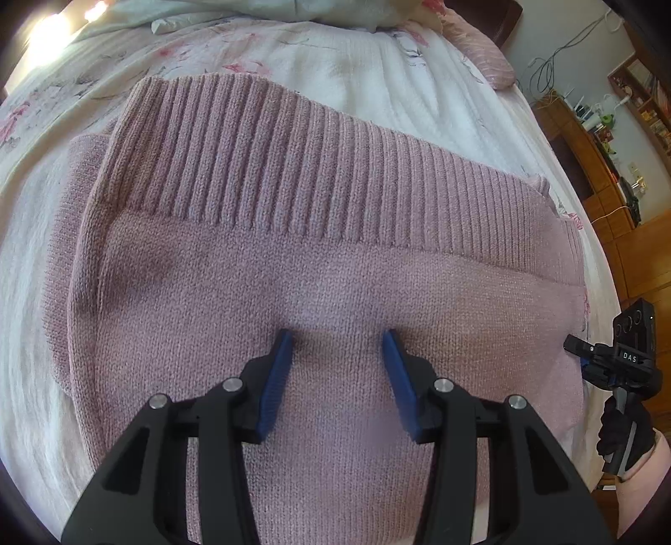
pixel (177, 115) camera depth:
9.3 centimetres.
pixel (355, 186) camera range:
12.4 centimetres.
true distance pixel (201, 247) to pixel (259, 414):
7.8 centimetres.
distance from camera to the pink knitted sweater at (336, 260):
12.2 centimetres.
